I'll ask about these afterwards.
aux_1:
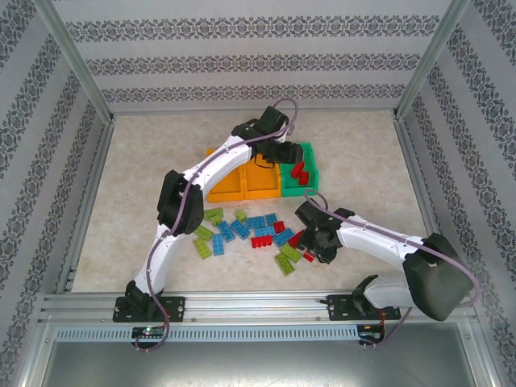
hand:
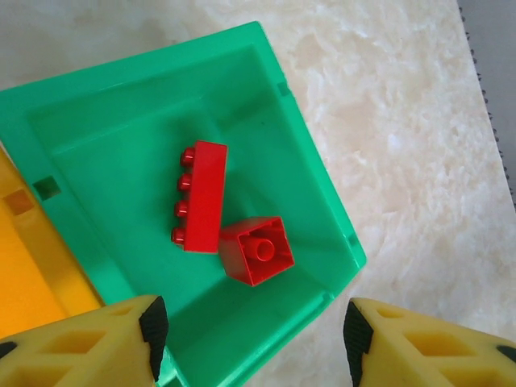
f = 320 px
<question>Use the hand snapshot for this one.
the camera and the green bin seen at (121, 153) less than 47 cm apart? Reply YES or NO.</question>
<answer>YES</answer>
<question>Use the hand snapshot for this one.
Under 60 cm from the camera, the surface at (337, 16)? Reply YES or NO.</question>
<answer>YES</answer>
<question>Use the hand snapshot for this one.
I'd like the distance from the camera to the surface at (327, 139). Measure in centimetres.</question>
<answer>27.2 cm</answer>
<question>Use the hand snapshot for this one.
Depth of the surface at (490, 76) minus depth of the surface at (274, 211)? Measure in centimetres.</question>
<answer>18.9 cm</answer>
